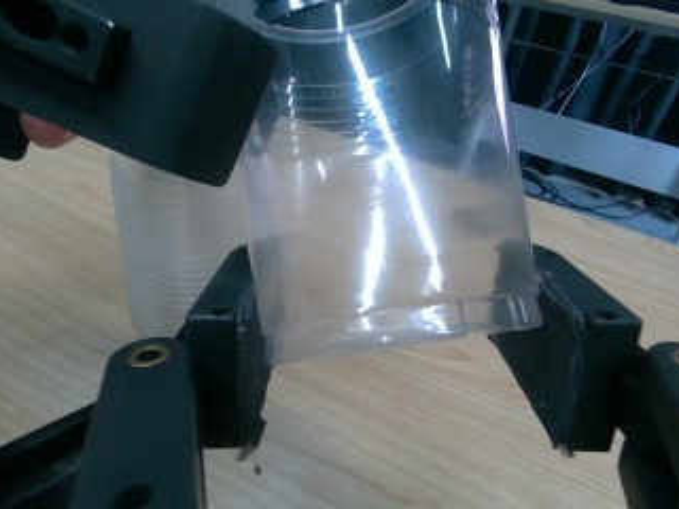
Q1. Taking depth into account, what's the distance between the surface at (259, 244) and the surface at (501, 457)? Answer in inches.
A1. 7.3

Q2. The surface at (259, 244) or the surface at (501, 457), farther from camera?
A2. surface at (501, 457)

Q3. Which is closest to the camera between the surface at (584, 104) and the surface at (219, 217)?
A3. surface at (219, 217)

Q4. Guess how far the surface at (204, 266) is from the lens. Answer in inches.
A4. 8.2

